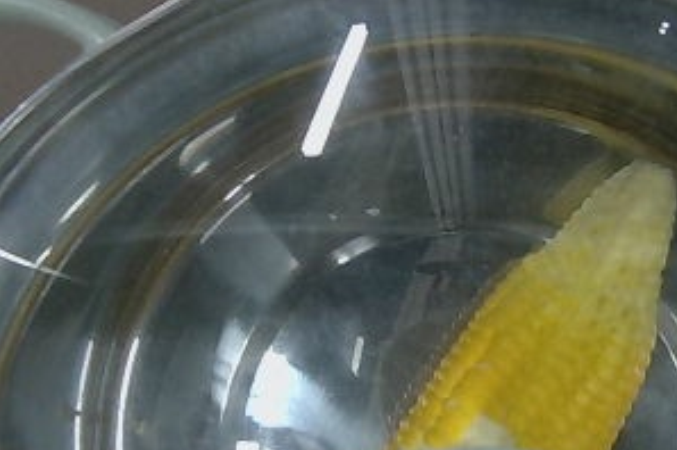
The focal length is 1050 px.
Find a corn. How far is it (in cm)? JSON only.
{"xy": [541, 373], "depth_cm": 23.5}
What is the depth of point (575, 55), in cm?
21.4
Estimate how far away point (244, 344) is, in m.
0.26
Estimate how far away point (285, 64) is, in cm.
21.1
